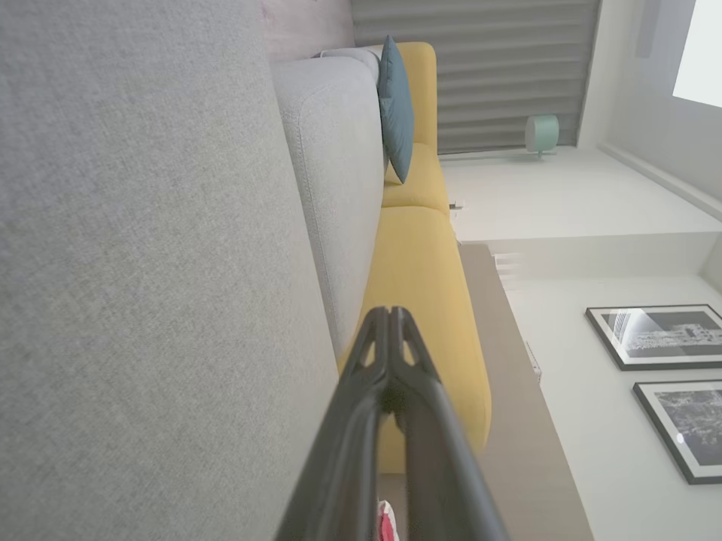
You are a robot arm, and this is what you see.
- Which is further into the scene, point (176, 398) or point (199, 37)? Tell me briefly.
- Farther: point (199, 37)
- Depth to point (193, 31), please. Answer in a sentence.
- It's roughly 0.230 metres from the lens.
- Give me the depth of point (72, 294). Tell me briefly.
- 0.144 metres.
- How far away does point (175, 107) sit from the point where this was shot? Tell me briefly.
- 0.208 metres or so.
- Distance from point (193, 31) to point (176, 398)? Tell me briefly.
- About 0.214 metres.
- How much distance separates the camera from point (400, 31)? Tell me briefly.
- Maybe 3.280 metres.
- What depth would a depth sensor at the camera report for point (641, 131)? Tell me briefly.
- Depth: 2.900 metres.
